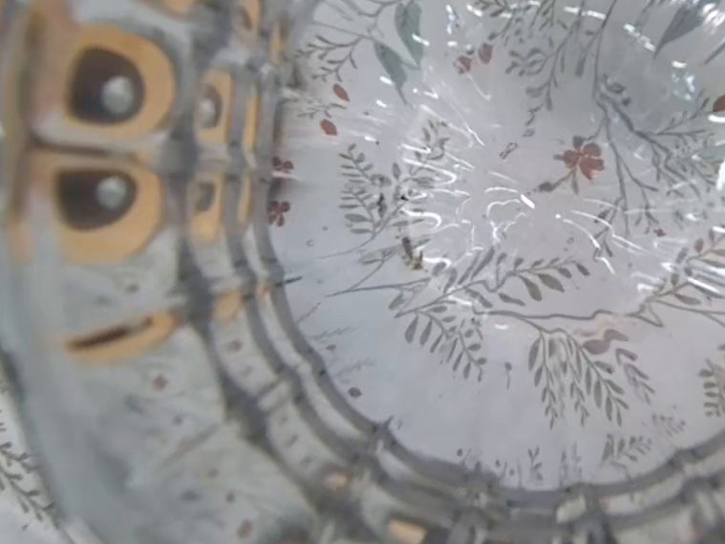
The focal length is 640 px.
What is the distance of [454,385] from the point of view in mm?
215

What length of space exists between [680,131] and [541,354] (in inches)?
3.23

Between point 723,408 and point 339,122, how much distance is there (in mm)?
154

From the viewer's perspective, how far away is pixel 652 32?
7.46 inches

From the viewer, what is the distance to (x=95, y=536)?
7.86 inches

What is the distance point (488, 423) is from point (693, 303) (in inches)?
2.99

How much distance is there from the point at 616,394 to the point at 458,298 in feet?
0.195

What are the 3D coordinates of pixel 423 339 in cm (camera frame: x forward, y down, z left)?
(21.8, 2.1, -2.2)

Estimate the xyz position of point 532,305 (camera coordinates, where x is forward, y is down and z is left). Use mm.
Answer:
(206, 10, -56)

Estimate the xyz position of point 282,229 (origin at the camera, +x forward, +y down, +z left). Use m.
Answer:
(0.233, -0.014, 0.025)

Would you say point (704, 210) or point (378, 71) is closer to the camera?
point (704, 210)

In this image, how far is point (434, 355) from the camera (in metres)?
0.217

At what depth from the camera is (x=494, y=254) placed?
0.209m

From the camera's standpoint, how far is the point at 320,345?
229 mm

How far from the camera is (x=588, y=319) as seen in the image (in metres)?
0.200

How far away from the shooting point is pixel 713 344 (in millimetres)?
187

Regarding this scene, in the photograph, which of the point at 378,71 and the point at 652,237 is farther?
the point at 378,71

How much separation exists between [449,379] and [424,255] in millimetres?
39

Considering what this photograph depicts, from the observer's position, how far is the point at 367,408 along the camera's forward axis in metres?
0.225

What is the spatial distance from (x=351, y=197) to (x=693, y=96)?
118 millimetres
